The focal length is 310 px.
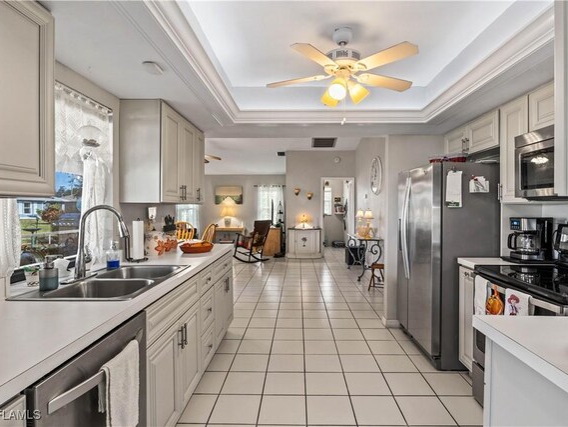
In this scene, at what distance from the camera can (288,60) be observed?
8.35 ft

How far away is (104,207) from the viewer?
5.95ft

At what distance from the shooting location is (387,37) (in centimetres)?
218

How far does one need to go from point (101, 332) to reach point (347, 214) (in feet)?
27.2

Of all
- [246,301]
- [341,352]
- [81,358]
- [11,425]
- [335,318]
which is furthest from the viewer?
[246,301]

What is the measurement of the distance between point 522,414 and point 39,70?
208cm

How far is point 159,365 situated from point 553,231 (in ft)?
8.85

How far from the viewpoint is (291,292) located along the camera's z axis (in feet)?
15.4

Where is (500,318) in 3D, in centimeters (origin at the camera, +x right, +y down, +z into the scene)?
(78, 38, 110)

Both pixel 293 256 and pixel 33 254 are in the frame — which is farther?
pixel 293 256

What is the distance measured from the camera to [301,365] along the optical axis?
2.53 meters

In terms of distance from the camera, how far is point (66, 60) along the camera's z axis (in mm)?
1817

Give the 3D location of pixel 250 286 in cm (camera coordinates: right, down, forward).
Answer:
(-54, 118, 508)

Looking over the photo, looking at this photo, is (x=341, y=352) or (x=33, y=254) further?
(x=341, y=352)

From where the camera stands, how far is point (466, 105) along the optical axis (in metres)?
2.48

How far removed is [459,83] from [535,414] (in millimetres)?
2179

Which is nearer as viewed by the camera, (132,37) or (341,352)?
(132,37)

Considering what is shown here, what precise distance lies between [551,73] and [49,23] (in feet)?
8.65

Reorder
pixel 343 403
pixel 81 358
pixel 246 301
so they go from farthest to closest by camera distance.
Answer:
1. pixel 246 301
2. pixel 343 403
3. pixel 81 358

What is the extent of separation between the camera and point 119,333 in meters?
1.20

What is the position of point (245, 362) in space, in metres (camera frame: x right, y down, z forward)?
(-0.32, 1.23, 2.60)

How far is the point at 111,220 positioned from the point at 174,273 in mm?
872

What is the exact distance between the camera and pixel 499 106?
241 centimetres
